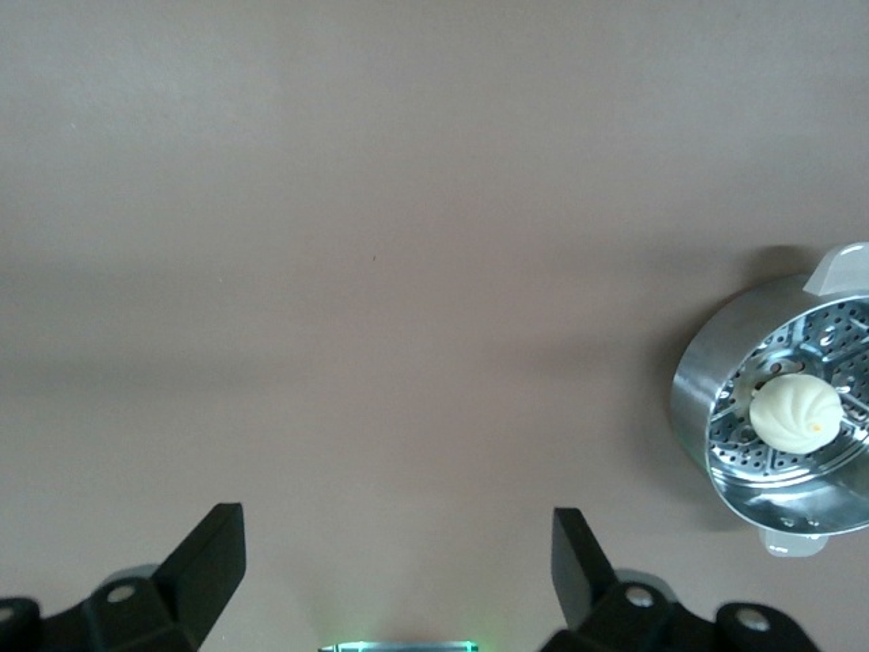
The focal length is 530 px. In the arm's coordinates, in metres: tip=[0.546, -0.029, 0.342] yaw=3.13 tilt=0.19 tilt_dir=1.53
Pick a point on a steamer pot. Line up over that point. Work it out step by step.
Steamer pot: pixel (699, 409)
Where the gripper would land: (423, 281)
Gap right in the image ≈ 0.245 m
Gap up in the image ≈ -0.108 m
Image right, in the arm's axes = (cos(yaw), sin(yaw)) = (cos(3.13), sin(3.13)) = (-1.000, 0.012)
Image up, in the arm's axes = (-sin(yaw), cos(yaw)) = (-0.012, -1.000)
Move = gap right × image right + gap up × image up = 0.245 × (-1.000, 0.012) + (-0.108) × (-0.012, -1.000) = (-0.244, 0.111) m
Target = tip + move = (0.546, -0.029) + (-0.244, 0.111) = (0.302, 0.082) m
Length of the move = √((-0.244)² + 0.111²) = 0.268 m
Lined up already (within 0.02 m)? 0.268 ≥ 0.02, so no
